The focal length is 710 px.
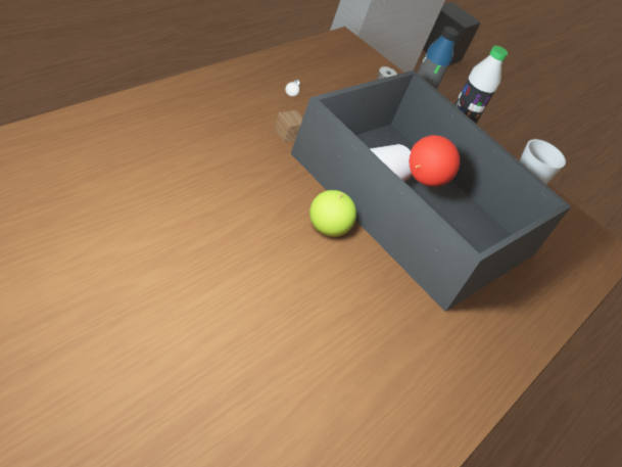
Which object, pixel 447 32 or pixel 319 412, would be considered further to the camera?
pixel 447 32

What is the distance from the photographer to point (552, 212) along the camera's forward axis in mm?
1105

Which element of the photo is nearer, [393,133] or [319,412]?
[319,412]

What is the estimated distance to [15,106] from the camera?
7.761 ft

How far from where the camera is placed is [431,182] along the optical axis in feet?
3.706

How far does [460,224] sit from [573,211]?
0.286m

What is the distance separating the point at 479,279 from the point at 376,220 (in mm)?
184

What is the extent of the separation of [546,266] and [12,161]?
0.862 metres

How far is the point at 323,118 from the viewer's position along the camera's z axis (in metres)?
1.119

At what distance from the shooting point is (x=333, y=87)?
1388 mm

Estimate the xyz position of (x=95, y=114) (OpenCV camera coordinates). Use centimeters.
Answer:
(-33.8, -18.6, 113.3)

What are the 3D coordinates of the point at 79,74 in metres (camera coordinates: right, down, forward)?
(-0.825, -0.569, 2.573)

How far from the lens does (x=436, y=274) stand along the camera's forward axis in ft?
3.428

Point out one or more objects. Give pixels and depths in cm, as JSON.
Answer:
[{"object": "cube", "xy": [288, 125], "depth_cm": 120.0}, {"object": "bottle", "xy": [481, 85], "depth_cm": 132.2}]

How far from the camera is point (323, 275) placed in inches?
40.82

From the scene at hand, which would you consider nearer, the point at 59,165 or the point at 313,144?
the point at 59,165

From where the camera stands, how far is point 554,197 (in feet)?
3.740

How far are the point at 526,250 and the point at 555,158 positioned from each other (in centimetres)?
25.3
